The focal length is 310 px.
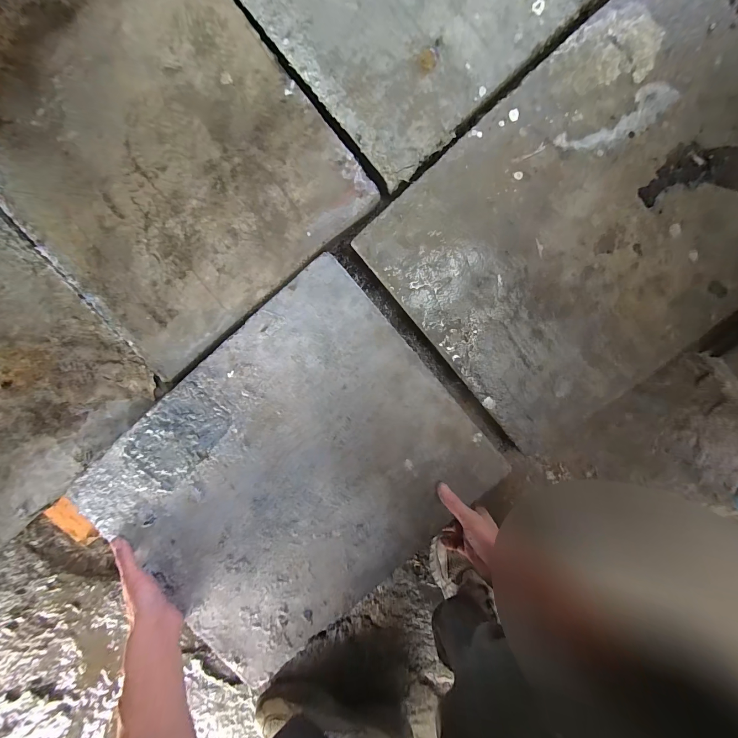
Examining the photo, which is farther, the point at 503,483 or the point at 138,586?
the point at 503,483

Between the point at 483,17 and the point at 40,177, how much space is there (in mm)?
573

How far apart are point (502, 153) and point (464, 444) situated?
37.9 cm

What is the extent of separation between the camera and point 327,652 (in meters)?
0.549

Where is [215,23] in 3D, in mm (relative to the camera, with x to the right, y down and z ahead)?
(-183, -413, 376)

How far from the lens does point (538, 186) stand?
39.4 cm

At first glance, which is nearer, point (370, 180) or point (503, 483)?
point (370, 180)

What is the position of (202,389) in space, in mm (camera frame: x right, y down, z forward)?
(-222, 27, 418)

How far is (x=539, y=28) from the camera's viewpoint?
369 millimetres

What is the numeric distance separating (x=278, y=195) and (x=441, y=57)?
254mm

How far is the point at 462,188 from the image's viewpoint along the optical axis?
0.400 meters

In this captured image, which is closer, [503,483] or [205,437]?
[205,437]

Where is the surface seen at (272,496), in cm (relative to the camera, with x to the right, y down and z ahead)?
(-13.2, 17.3, 42.8)

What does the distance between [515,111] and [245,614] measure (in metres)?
0.748

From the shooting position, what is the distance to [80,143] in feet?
1.281

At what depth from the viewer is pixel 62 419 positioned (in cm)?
44.1

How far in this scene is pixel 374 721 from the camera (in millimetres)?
522

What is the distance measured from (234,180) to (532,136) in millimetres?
376

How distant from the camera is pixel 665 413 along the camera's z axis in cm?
47.5

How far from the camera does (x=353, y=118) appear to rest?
0.390 metres

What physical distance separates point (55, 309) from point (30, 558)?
433 mm
